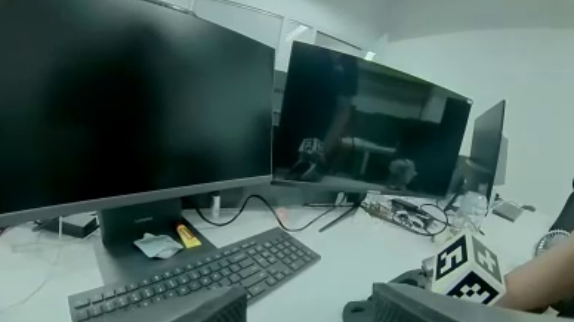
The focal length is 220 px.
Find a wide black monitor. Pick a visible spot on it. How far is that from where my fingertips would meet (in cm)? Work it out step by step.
Where the fingertips would meet: at (328, 279), depth ≈ 11.0 cm
Wide black monitor: at (361, 127), depth ≈ 59.0 cm
Forward = object depth - fingertip depth = 59.0 - 11.0 = 48.0 cm
Right of the fingertips ≈ 12.3 cm
Down from the fingertips ≈ -18.9 cm
Straight-line distance = √(forward² + right² + down²) = √(48.0² + 12.3² + (-18.9)²) = 53.0 cm
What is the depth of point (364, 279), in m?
0.418
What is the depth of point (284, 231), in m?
0.511
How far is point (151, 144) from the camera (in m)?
0.304
